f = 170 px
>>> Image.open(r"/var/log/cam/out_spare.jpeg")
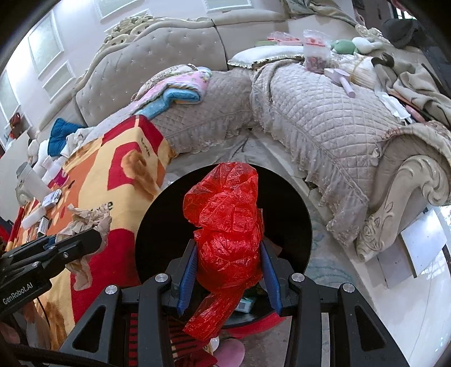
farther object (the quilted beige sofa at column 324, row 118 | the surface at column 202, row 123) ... surface at column 202, row 123
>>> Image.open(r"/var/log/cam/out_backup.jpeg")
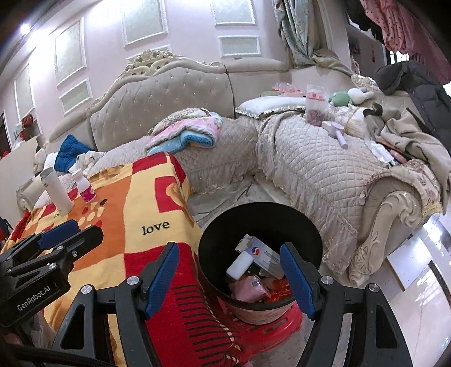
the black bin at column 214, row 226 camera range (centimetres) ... 31.5
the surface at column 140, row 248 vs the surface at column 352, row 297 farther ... surface at column 140, row 248
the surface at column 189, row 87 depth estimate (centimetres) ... 132.0
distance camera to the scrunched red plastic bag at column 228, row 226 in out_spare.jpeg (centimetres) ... 10.4
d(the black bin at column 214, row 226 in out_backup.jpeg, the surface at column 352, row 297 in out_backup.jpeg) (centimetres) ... 26.9
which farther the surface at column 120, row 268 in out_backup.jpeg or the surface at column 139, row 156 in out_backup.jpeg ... surface at column 139, row 156 in out_backup.jpeg
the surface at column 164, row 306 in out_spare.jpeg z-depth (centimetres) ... 6.3
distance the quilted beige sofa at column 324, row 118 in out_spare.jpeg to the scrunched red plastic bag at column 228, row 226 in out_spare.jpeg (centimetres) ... 56.0
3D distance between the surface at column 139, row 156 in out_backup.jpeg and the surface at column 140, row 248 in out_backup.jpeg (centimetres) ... 95.7
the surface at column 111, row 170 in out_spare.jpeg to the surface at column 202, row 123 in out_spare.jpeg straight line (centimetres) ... 81.0
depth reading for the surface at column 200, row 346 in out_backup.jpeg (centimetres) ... 14.0
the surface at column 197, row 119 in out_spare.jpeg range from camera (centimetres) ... 94.6
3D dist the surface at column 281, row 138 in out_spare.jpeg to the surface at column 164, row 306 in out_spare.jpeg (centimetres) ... 92.6
